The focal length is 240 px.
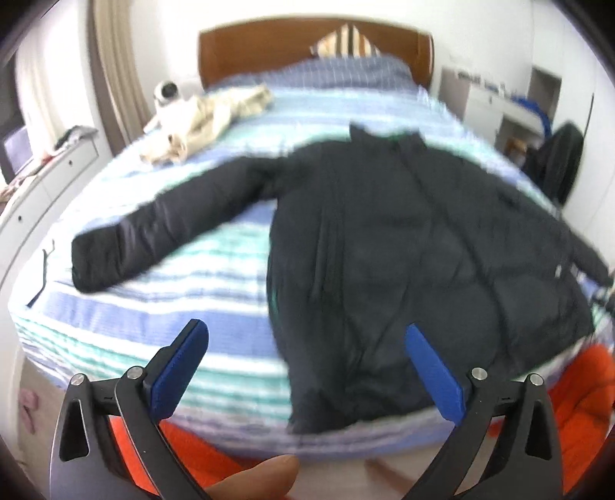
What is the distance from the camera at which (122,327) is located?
0.748ft

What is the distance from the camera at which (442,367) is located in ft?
0.225

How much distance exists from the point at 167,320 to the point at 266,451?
18.1cm

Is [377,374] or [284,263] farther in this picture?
[284,263]

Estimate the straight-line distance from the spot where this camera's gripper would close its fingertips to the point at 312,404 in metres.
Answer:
0.085

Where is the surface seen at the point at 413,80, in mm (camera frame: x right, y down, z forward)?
(779, -1321, 1252)

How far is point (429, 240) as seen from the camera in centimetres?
27.5

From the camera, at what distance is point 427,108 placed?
3.118 feet

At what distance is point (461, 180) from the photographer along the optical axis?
0.367 m

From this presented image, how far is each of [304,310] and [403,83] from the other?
1.690m

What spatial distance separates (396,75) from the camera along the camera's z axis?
1182 millimetres

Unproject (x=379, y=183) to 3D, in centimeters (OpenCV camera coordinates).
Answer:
(11.7, -12.4, 35.7)

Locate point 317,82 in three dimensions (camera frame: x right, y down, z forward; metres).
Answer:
(0.071, -1.166, 1.242)

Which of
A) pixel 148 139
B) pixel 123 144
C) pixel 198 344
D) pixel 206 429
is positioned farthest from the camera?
pixel 123 144

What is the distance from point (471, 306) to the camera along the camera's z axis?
0.215 m

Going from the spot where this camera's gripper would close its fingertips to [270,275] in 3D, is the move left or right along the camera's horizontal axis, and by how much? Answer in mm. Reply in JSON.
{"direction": "left", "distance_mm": 42}

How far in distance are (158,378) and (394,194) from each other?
0.361m

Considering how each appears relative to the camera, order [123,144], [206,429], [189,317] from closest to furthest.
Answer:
[206,429], [189,317], [123,144]

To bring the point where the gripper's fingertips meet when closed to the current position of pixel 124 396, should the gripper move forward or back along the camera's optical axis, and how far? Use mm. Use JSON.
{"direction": "back", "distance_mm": 82}

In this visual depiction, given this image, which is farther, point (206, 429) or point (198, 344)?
point (206, 429)

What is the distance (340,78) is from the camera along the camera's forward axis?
1.216 meters

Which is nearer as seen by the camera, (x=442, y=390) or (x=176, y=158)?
(x=442, y=390)

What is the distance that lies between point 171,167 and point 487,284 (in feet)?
2.227

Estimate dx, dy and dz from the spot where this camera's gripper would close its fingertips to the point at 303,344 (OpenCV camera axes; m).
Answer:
(-0.003, 0.035, 0.061)

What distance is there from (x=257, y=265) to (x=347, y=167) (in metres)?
0.233

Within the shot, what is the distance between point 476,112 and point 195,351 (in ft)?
6.983

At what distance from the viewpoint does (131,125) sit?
155.2 centimetres
